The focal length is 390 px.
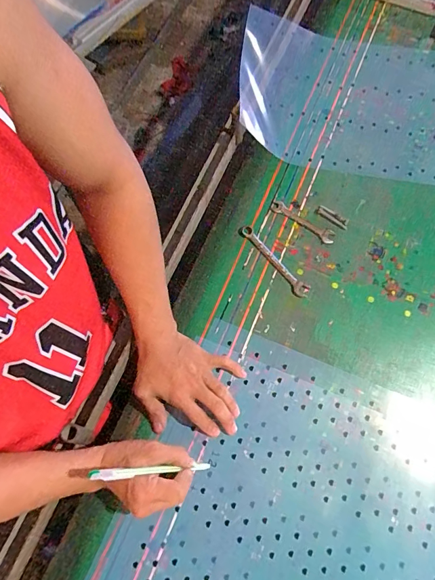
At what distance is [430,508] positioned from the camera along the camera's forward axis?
1.641 ft

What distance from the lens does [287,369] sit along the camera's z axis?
0.559 m

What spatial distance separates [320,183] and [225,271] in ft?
0.750

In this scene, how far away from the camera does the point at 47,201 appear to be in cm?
31.5

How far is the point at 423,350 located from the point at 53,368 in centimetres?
49.9

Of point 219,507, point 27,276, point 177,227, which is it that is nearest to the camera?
point 27,276

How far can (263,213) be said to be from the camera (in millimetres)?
645

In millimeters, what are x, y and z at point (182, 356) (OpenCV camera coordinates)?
(-48, 90, 532)

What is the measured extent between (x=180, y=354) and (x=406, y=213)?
0.439 m

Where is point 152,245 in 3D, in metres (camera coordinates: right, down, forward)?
(-0.079, -0.054, 0.473)

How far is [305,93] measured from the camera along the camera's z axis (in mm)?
736

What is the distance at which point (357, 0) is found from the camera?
2.618 feet

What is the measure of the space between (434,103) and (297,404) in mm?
613

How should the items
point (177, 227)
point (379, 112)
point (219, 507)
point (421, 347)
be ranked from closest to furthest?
point (219, 507) < point (421, 347) < point (177, 227) < point (379, 112)

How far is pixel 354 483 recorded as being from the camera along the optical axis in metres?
0.509

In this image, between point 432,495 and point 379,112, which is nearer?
point 432,495

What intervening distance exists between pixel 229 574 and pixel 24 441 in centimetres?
29.5

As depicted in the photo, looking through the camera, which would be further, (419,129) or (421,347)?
(419,129)

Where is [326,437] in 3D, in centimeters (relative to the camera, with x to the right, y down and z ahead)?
(14.9, 20.0, 52.9)

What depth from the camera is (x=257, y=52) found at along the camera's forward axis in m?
0.688

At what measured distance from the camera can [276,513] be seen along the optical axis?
1.630ft

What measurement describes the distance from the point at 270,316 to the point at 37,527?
0.412 metres

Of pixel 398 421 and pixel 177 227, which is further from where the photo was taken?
pixel 177 227
